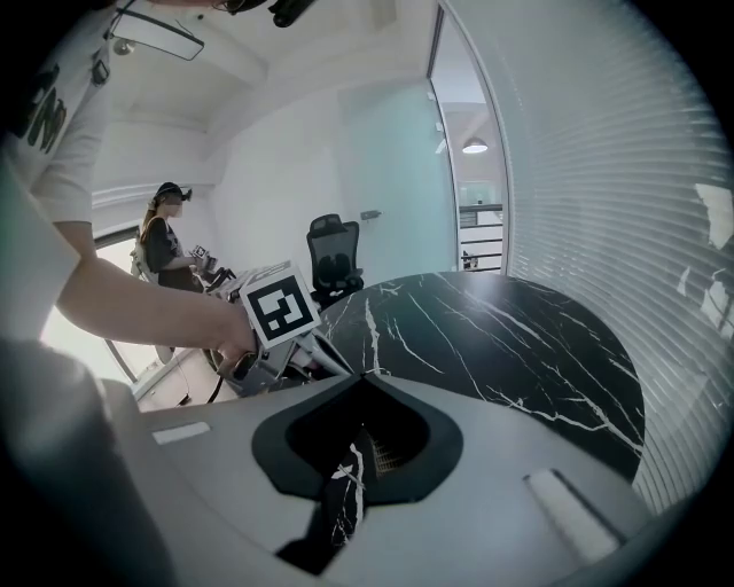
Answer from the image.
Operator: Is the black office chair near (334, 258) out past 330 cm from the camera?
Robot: No
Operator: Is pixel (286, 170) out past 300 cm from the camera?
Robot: No
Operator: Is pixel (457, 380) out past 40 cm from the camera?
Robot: No
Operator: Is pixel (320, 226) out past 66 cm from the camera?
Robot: Yes
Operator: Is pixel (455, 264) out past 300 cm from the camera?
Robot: No
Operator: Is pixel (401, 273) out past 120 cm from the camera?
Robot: Yes
